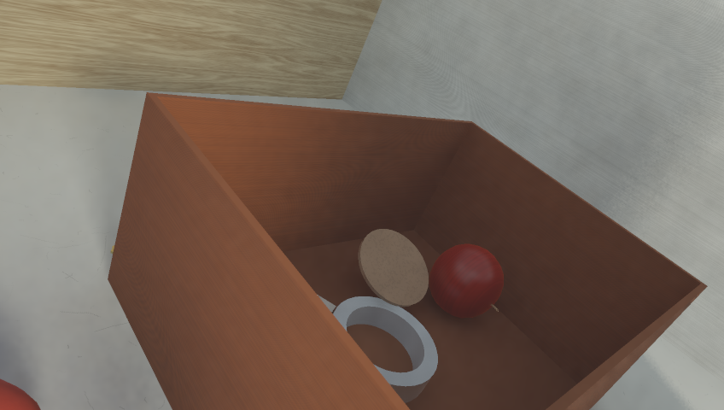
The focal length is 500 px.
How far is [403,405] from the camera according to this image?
0.656ft

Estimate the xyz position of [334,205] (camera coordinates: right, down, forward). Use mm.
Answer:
(-30, 0, 541)

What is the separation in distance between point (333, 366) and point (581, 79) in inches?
26.73

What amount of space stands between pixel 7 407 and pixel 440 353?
14.31 inches

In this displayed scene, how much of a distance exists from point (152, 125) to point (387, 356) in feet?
0.932

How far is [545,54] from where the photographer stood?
30.69 inches

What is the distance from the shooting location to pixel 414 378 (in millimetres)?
421

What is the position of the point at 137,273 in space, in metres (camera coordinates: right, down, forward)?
(-0.165, 0.051, 0.371)

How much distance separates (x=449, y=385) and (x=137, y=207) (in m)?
0.311

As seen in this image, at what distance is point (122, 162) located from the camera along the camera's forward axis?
55.9 cm

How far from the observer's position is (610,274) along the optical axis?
0.516 metres

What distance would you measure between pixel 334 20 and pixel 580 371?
0.684m

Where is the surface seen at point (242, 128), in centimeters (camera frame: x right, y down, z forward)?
(-9.5, -6.1, 40.0)

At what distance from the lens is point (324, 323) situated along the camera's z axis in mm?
225

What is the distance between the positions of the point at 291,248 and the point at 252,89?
422mm

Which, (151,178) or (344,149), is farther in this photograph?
(344,149)

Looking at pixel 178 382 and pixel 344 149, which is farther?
pixel 344 149

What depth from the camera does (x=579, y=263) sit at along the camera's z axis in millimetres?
537

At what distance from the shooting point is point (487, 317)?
586 millimetres

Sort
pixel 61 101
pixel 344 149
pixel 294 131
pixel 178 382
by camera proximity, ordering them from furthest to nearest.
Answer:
pixel 61 101
pixel 344 149
pixel 294 131
pixel 178 382

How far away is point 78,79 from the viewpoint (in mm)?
651

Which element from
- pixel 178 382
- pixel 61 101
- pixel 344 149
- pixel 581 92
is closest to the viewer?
pixel 178 382
